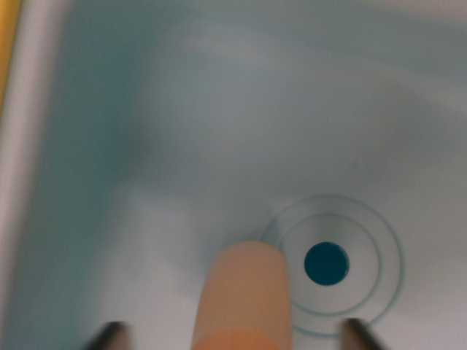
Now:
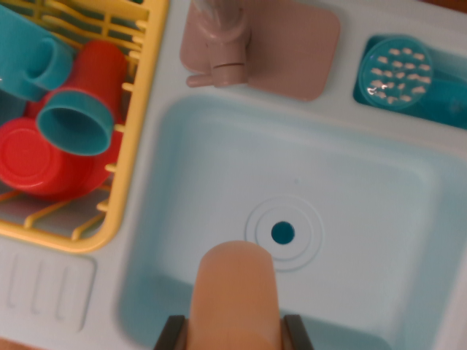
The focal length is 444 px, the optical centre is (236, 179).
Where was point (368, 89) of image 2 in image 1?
out of view
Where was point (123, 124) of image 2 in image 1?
out of view
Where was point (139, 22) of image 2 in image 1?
out of view
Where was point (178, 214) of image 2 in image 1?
[130, 229]
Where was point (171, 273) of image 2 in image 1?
hidden
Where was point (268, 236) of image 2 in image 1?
[298, 270]
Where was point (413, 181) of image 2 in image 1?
out of view
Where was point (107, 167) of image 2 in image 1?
out of view
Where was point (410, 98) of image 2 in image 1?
out of view
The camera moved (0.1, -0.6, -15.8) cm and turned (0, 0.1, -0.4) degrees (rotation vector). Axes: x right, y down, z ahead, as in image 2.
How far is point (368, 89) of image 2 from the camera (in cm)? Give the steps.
Same point in image 1: out of view, so can't triangulate
Estimated depth ≈ 26.4 cm
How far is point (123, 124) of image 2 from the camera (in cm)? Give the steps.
Same point in image 1: out of view, so can't triangulate
Estimated depth ≈ 27.9 cm
